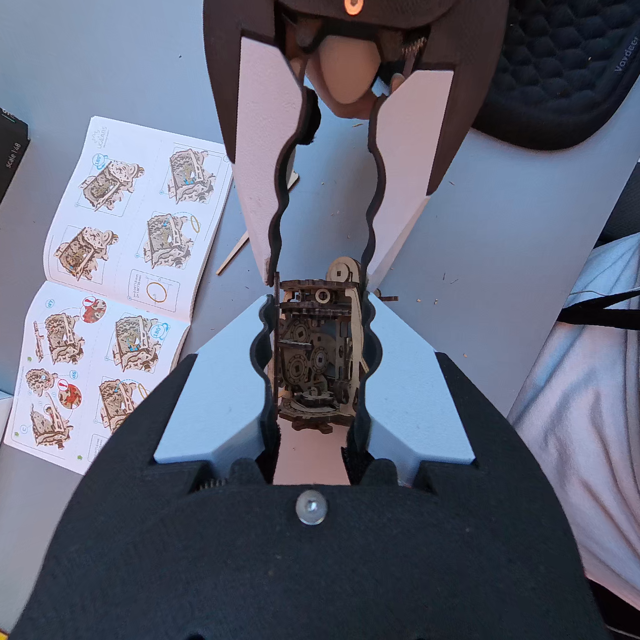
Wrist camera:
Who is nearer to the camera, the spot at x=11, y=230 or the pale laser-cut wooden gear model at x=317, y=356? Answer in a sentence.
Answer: Of the spot at x=11, y=230 and the pale laser-cut wooden gear model at x=317, y=356, the lower depth value goes to the pale laser-cut wooden gear model at x=317, y=356.
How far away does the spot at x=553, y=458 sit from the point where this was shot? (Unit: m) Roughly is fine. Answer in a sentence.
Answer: The spot at x=553, y=458 has a depth from the camera of 0.22 m.
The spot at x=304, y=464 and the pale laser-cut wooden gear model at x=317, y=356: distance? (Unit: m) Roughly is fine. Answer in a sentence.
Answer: The vector from the spot at x=304, y=464 to the pale laser-cut wooden gear model at x=317, y=356 has a length of 0.11 m.
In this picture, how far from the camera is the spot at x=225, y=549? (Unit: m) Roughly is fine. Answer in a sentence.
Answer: The spot at x=225, y=549 sits 0.04 m from the camera.
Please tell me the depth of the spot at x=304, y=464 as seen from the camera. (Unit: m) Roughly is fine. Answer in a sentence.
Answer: Relative to the camera, the spot at x=304, y=464 sits at a depth of 0.21 m.
